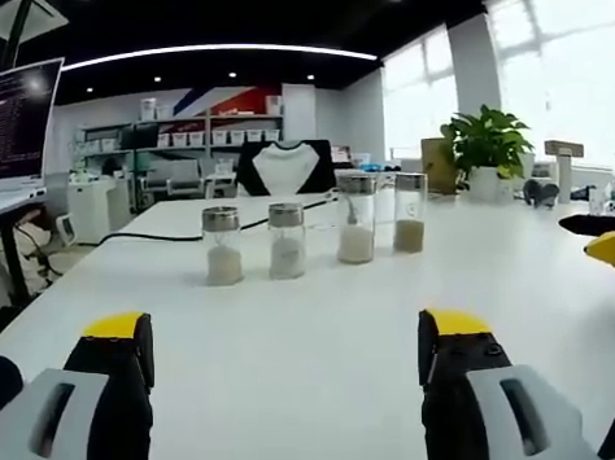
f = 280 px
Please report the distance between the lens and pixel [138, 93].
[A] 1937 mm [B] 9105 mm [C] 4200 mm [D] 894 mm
[C]
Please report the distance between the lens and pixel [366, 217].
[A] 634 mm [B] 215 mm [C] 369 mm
[C]
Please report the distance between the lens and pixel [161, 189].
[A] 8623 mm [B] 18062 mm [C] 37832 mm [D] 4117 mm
[D]
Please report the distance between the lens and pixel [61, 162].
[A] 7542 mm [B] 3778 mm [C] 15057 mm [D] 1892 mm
[B]
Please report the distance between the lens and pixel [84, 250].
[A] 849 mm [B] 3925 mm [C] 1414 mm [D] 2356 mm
[D]
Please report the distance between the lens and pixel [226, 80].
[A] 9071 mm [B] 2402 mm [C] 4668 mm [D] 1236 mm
[C]
